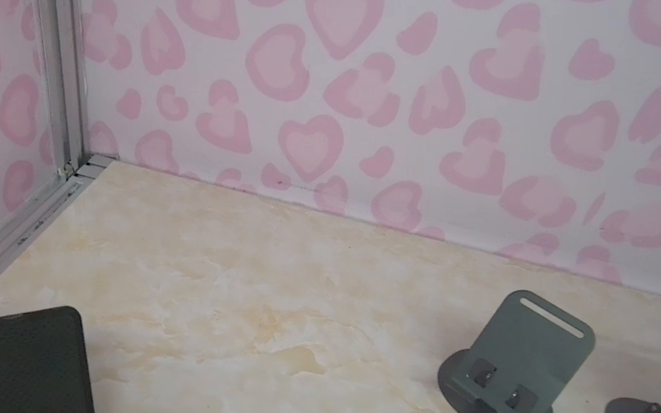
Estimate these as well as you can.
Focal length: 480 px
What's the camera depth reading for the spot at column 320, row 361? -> Around 373mm
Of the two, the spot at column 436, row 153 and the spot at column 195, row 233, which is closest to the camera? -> The spot at column 195, row 233
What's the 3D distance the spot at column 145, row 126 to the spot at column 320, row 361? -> Around 362mm
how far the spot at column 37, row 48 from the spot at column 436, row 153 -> Around 448mm
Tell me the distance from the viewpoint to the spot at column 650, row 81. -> Around 527mm
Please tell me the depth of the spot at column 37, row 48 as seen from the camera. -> Around 497mm
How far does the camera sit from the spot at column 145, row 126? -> Around 571mm
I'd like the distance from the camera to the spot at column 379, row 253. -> Around 520mm
